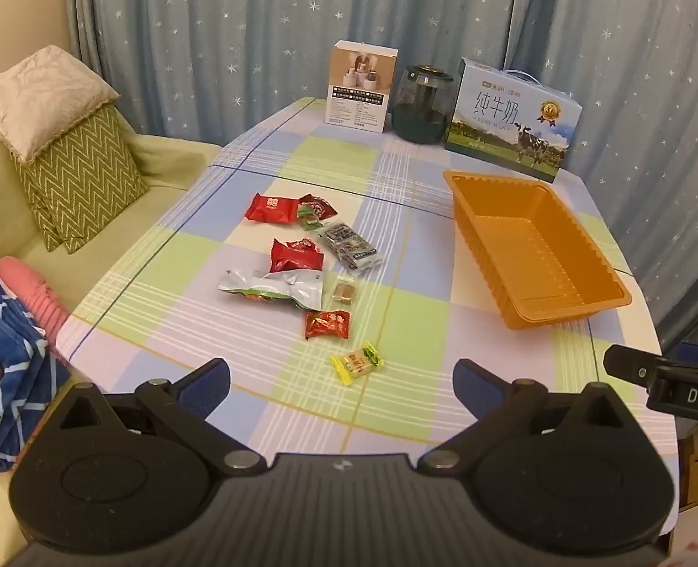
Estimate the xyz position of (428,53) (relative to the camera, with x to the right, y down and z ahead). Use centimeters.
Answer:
(22.1, -62.5, 76.0)

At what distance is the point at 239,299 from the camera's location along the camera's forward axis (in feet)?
1.193

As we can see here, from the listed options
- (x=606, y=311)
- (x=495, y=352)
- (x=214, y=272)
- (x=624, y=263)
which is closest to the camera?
(x=495, y=352)

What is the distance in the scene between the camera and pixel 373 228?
1.547ft

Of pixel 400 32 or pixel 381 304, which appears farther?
pixel 400 32

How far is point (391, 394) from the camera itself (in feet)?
1.018

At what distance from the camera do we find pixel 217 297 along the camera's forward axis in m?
0.361

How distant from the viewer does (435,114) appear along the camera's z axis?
647 millimetres

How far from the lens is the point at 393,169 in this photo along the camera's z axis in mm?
591

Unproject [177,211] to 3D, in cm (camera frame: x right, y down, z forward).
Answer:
(-25.4, -10.7, 45.3)

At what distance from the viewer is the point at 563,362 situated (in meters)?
0.350

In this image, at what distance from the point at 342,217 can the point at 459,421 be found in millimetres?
314

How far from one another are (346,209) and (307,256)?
144 mm

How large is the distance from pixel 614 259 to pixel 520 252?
248mm

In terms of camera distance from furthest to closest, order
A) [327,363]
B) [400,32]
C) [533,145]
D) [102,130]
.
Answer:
[102,130] → [400,32] → [533,145] → [327,363]

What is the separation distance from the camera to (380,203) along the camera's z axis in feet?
1.696

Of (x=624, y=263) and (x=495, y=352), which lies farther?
(x=624, y=263)

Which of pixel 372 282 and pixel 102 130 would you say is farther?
pixel 102 130

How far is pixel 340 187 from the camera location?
0.532 m

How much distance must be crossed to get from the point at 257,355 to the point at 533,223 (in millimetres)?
489

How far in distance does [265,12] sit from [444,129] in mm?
614

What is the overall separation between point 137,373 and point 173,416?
280 mm

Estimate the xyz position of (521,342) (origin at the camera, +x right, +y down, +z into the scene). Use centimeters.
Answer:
(20.6, 7.0, 36.5)
